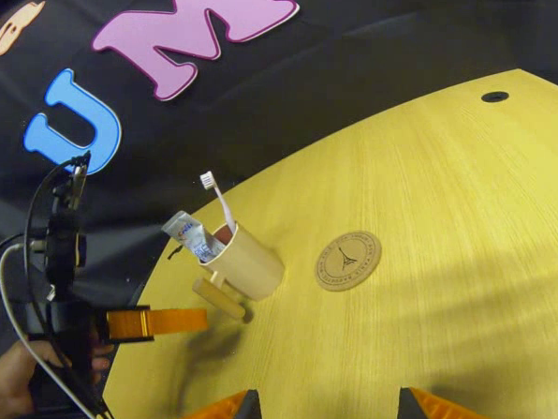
Which of these is closer to the viewer: the cup seen at (244, 264) or pixel (230, 117)?
a. pixel (230, 117)
b. the cup seen at (244, 264)
-> b
Estimate the distance from the camera to the coaster seen at (347, 261).
a. 220 mm
b. 345 mm
c. 89 mm
d. 140 mm
-> b
i need the depth for pixel (191, 91)
a. 620 mm
b. 200 mm
c. 425 mm
d. 292 mm
-> a
Of pixel (439, 304) and pixel (293, 147), which sits deeper in the scene?
a. pixel (293, 147)
b. pixel (439, 304)
-> a
distance from camera to pixel (528, 352)?
a. 134 mm
b. 246 mm
c. 449 mm
d. 823 mm
-> a
